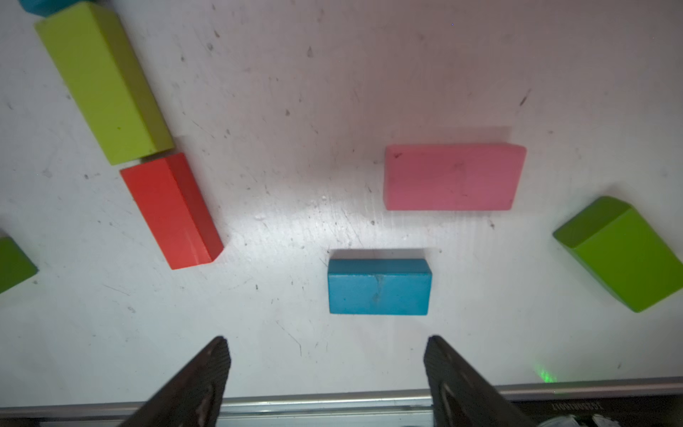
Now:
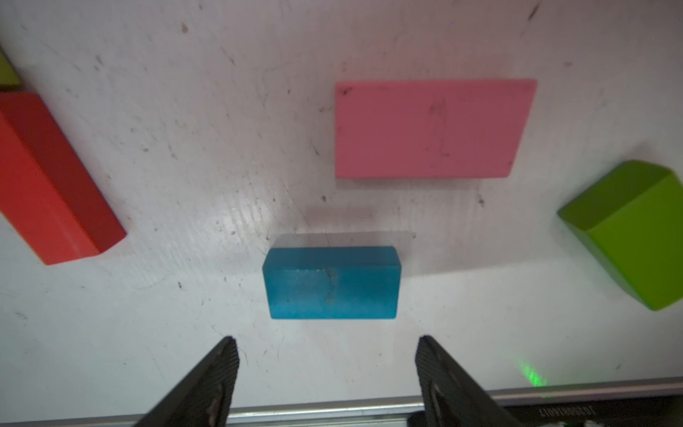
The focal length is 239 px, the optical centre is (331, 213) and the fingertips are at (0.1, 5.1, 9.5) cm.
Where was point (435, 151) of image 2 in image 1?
[457, 192]
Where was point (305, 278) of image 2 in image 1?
[359, 281]
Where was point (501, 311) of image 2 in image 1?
[512, 313]
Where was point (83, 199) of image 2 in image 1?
[203, 223]
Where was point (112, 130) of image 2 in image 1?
[228, 175]
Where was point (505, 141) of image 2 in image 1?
[506, 186]
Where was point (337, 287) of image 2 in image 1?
[383, 289]
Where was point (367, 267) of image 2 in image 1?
[405, 274]
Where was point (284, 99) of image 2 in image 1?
[350, 155]
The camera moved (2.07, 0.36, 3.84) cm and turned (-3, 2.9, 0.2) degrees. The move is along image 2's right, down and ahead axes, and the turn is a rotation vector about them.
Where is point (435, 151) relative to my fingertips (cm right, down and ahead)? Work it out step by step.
Match in image 1: (457, 192)
Lens distortion: small, but non-square pixels can throw off triangulation
Depth ≈ 8.0 cm
Right of the camera = (x − centre x) × depth / focal length = (435 − 331) × 8.0 / 239 = 3.5 cm
Down from the camera = (y − centre y) × depth / focal length = (151 − 213) × 8.0 / 239 = -2.1 cm
Offset = (right, down, depth) − fingertips = (3.5, -2.1, 8.0) − (0.1, 5.1, 9.5) = (3.4, -7.2, -1.5) cm
Would closing now pinch that exact spot? no
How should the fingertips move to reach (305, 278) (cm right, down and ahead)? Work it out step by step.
Match in image 1: (359, 281)
Lens distortion: small
Without the rotation = (359, 281) rotated by (3, -2.9, -0.2) degrees = (347, 267)
Parallax in x = 347 − 305 = 42 px
Pixels from centre = 347 − 331 = 16 px
Depth = (focal length × move right − pixels from centre × move ahead) / parallax = (239 × 2.07 − 16 × 3.84) / 42 = (494.73 − 61.44) / 42 = 433.29 / 42 = 10.3 cm
Right of the camera ≈ -1.1 cm
Down from the camera ≈ 2.6 cm
Offset = (right, down, depth) − fingertips = (-1.1, 2.6, 10.3) − (0.1, 5.1, 9.5) = (-1.2, -2.5, 0.8) cm
Would closing now pinch that exact spot? no
